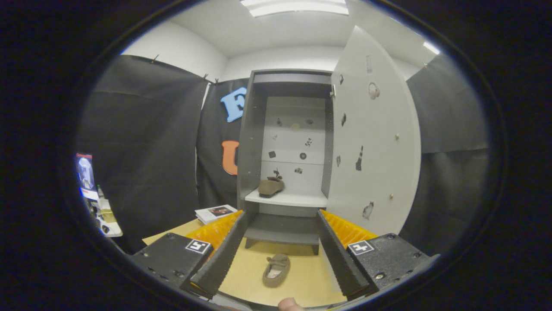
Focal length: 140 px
pixel (x=263, y=89) camera range:
629mm.
pixel (x=270, y=159) observed depth:
788mm.
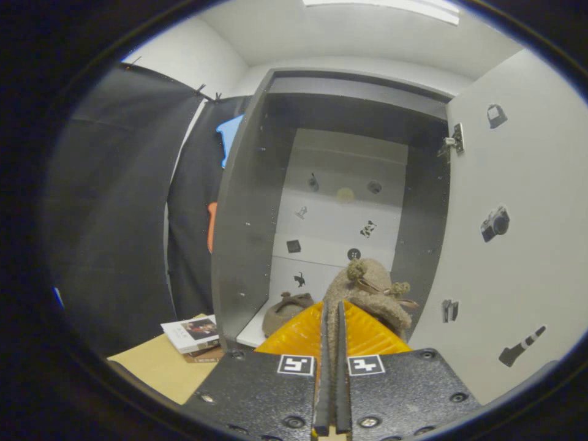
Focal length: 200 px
pixel (x=349, y=248) camera range:
527mm.
pixel (x=188, y=160) observed depth:
903mm.
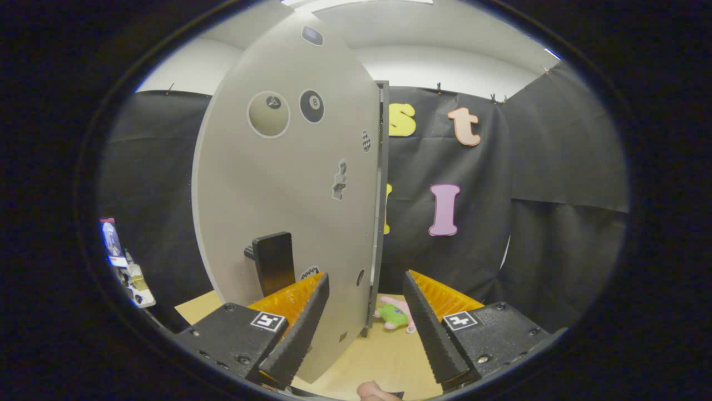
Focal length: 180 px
pixel (x=412, y=128) camera range:
891mm.
pixel (x=458, y=90) observed depth:
781mm.
